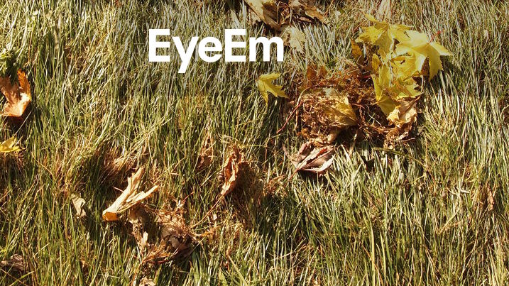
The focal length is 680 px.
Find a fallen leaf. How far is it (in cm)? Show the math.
Pixel: (128, 197)
Endpoints: (105, 221), (145, 169)
Size in pixels = √((145 − 105)² + (221 − 169)²) = 66 px
Real size ≈ 9.5 cm
Depth = focal length × real size / size in pixels = 680 × 9.5 / 66 = 97.9 cm
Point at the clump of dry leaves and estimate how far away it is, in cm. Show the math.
Pixel: (365, 91)
Endpoints: (291, 157), (431, 37)
Size in pixels = √((431 − 291)² + (157 − 37)²) = 184 px
Real size ≈ 30.6 cm
Depth = focal length × real size / size in pixels = 680 × 30.6 / 184 = 113.1 cm
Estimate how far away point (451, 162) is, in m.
1.07
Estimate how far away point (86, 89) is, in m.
1.10
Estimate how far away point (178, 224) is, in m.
0.98
